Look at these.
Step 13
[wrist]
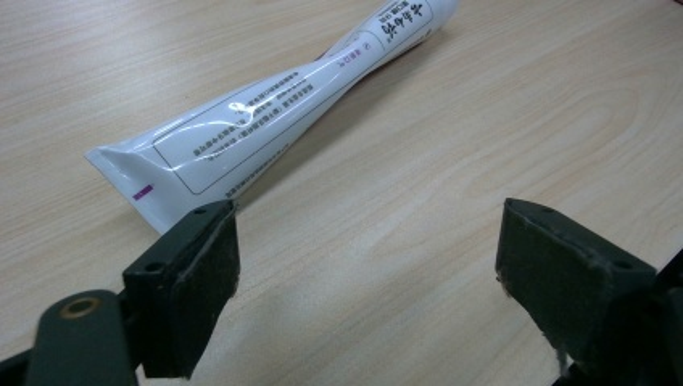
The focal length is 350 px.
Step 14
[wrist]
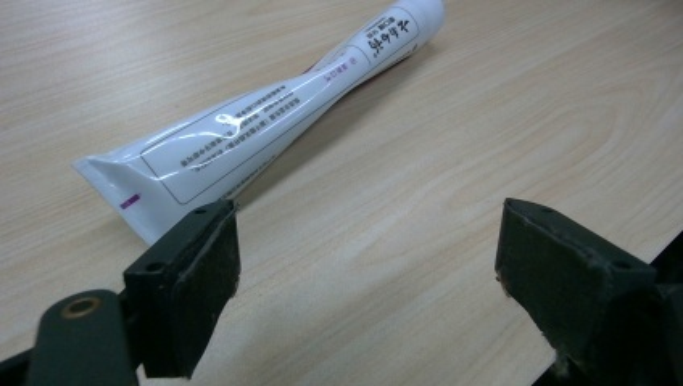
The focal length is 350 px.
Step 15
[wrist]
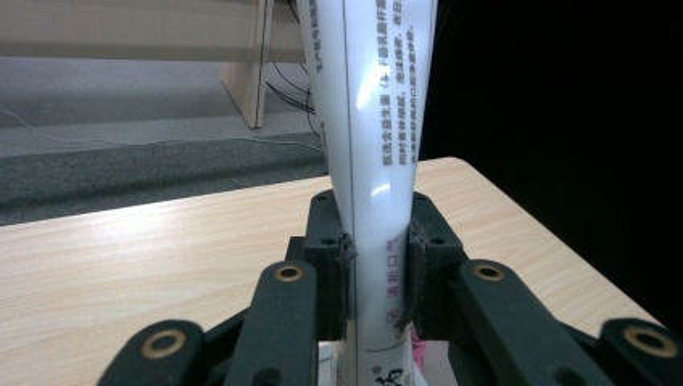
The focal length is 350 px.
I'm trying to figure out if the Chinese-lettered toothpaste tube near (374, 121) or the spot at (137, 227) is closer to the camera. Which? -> Chinese-lettered toothpaste tube near (374, 121)
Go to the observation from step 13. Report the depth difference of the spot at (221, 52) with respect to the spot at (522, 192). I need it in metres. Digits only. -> 0.041
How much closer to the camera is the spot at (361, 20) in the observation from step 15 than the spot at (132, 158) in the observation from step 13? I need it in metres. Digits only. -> 0.040
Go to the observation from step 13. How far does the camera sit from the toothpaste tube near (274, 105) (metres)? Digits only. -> 0.134
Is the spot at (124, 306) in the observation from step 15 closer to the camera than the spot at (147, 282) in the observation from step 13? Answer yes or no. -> No.
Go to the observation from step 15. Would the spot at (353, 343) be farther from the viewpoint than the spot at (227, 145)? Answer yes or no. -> No.
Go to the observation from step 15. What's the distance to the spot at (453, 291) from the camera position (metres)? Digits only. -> 0.076
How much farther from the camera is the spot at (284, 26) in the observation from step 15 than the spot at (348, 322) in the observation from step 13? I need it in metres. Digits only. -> 1.298
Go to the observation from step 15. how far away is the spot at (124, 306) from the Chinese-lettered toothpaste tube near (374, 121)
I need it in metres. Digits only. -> 0.265
